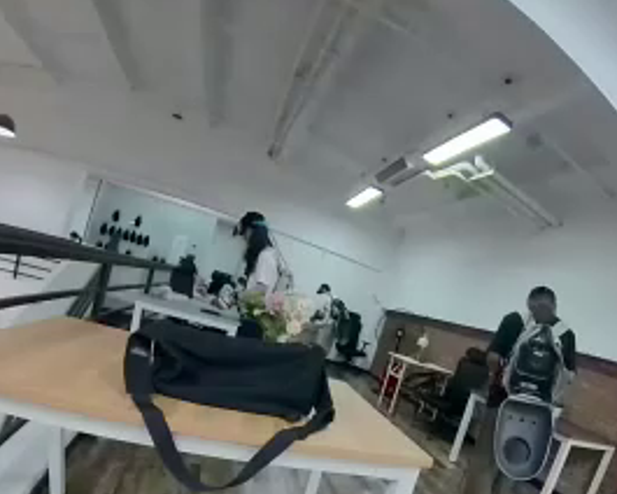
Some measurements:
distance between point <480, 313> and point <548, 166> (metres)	1.9
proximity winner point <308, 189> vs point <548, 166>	point <548, 166>
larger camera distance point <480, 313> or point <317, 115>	point <317, 115>
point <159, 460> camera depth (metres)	1.7
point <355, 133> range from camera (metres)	5.1
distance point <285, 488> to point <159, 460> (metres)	0.7
